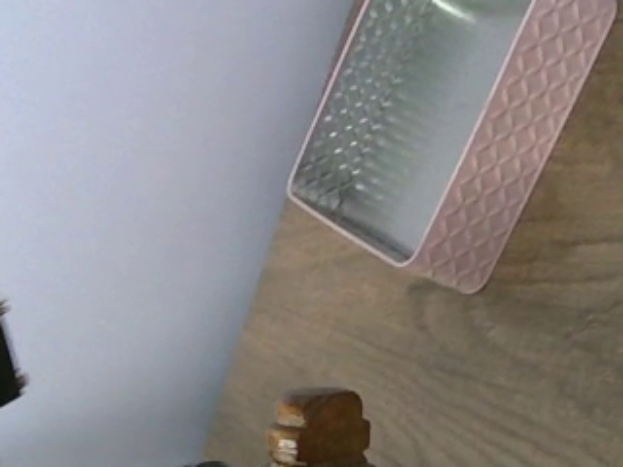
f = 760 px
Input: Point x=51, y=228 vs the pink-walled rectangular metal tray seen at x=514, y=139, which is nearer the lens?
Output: pink-walled rectangular metal tray seen at x=514, y=139
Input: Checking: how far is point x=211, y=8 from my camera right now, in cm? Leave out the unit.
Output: 67.1
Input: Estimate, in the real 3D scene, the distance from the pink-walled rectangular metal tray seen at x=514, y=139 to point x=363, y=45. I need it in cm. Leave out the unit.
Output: 17.3
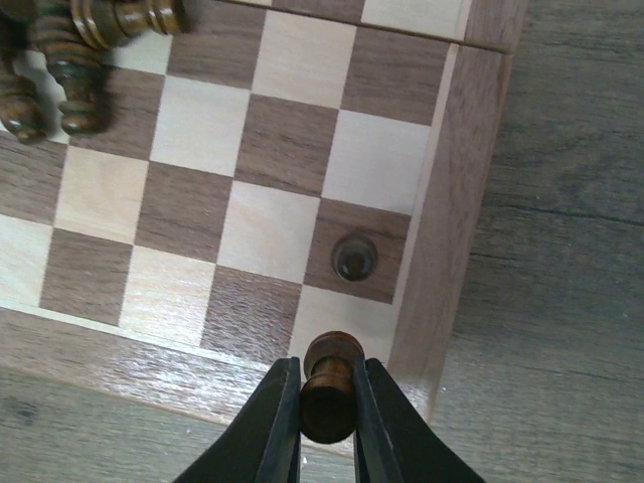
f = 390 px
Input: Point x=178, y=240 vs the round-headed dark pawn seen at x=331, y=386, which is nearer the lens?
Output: round-headed dark pawn seen at x=331, y=386
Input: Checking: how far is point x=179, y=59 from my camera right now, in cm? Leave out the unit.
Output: 13.4
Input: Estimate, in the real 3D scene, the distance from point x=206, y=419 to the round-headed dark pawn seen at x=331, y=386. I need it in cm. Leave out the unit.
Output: 7.7
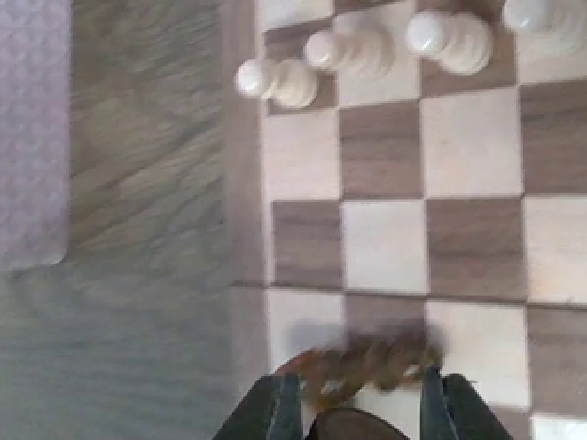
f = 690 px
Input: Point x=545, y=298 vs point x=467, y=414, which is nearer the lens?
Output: point x=467, y=414
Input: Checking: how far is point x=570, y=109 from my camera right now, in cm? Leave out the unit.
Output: 17.1
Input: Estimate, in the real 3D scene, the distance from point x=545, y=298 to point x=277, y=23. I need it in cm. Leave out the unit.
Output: 12.6
